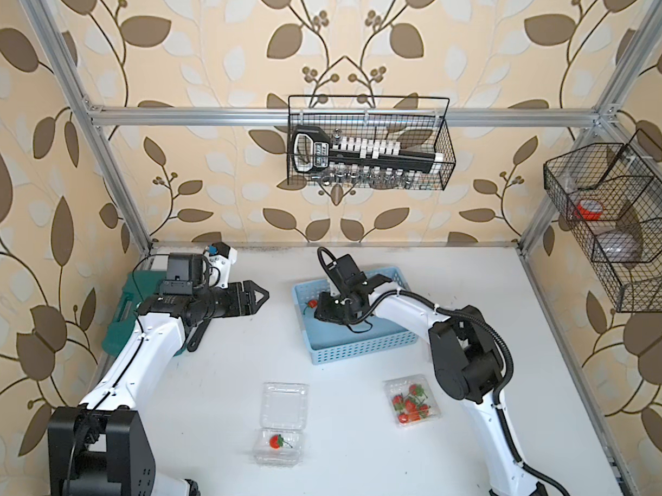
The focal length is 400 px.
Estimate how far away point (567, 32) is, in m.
0.817
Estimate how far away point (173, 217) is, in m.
1.204
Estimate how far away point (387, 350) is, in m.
0.991
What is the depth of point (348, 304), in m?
0.803
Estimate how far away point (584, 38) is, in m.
0.829
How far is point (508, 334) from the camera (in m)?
1.031
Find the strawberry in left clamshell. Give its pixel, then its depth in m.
(276, 441), 0.841 m
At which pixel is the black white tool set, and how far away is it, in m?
(314, 150), 0.860 m
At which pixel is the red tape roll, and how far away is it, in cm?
(580, 213), 83.7 cm
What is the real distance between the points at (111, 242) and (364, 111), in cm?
78.1
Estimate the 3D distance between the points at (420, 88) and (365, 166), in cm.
22.6
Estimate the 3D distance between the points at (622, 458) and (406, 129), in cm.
88.9
